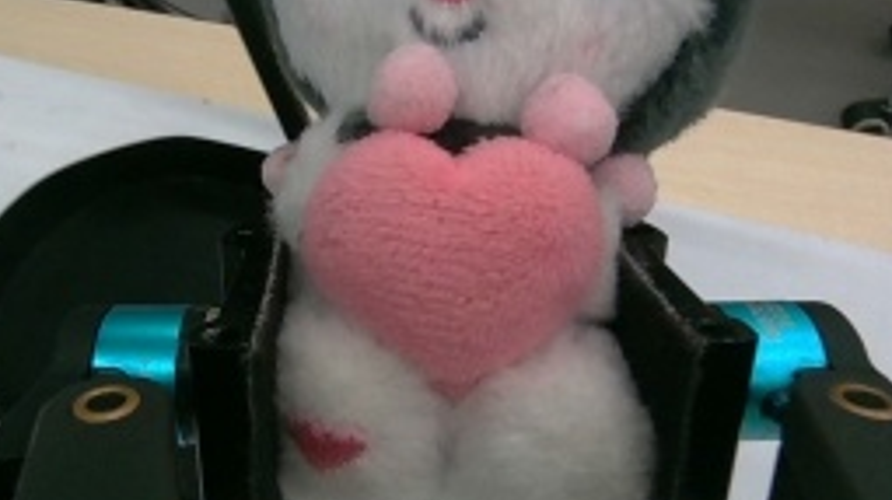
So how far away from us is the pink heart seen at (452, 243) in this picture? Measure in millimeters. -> I'd estimate 78 mm.
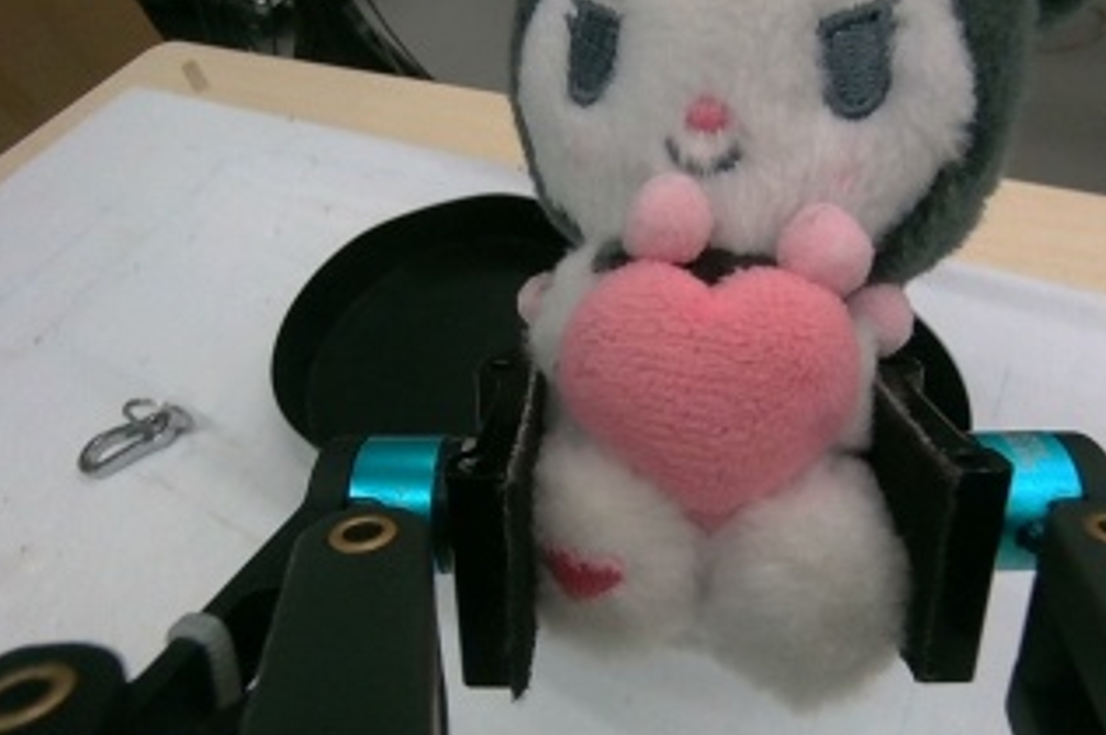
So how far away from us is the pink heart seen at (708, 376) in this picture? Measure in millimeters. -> I'd estimate 77 mm.
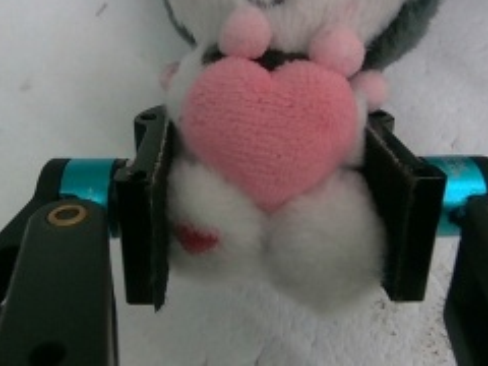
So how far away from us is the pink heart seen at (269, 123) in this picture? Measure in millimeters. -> I'd estimate 77 mm.
